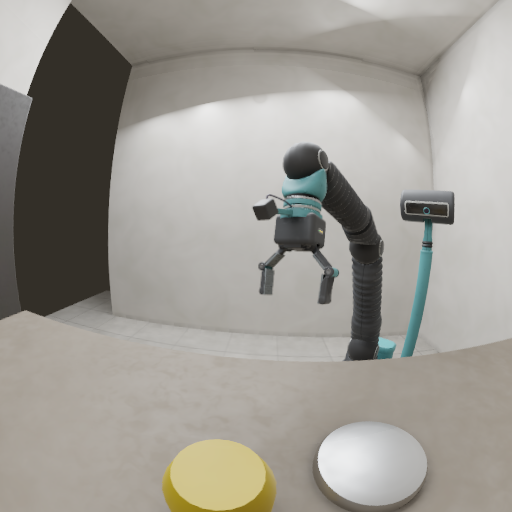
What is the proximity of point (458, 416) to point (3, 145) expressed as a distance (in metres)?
1.639

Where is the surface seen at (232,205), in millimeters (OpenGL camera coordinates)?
(-213, 458, -2167)

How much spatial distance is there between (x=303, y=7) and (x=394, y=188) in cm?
190.3

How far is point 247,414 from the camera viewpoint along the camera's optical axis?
0.332m

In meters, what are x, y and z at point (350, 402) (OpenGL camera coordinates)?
(0.167, -0.259, -0.354)

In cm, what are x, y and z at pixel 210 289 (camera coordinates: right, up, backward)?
(-43.3, -31.9, -227.4)

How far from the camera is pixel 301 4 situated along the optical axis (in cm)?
122.5

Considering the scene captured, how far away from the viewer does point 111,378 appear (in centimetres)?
37.0

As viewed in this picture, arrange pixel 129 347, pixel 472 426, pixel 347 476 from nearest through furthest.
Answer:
pixel 347 476
pixel 472 426
pixel 129 347

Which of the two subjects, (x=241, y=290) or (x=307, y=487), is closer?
(x=307, y=487)

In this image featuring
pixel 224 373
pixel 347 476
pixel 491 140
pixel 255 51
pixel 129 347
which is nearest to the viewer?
pixel 347 476

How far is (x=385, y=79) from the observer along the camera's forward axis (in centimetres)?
189.1

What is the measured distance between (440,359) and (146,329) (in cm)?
237.5

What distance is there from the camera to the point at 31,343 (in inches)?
15.57

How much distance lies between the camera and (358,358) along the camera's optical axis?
0.775 m

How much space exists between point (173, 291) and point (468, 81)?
11.386 ft

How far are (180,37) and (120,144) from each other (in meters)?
1.320

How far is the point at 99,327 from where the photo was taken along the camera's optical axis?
2.042 meters

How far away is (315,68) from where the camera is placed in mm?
1939

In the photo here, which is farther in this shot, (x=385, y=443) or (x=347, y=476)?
(x=385, y=443)

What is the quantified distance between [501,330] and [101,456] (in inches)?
83.82

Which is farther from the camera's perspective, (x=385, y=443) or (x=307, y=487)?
(x=385, y=443)

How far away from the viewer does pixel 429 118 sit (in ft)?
6.171
